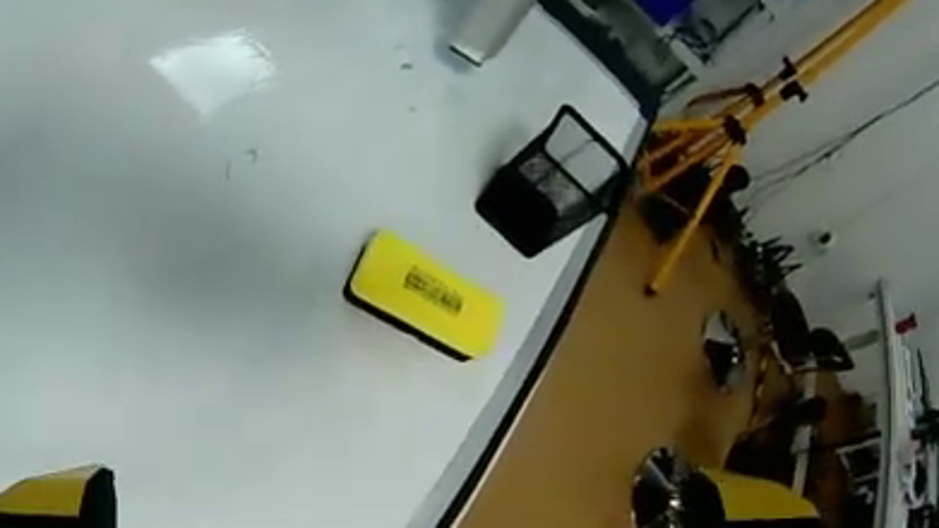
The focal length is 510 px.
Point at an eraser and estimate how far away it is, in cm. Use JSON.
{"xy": [426, 294], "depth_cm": 34.9}
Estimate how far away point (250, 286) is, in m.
0.32
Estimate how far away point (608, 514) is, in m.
1.29
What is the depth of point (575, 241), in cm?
47.7
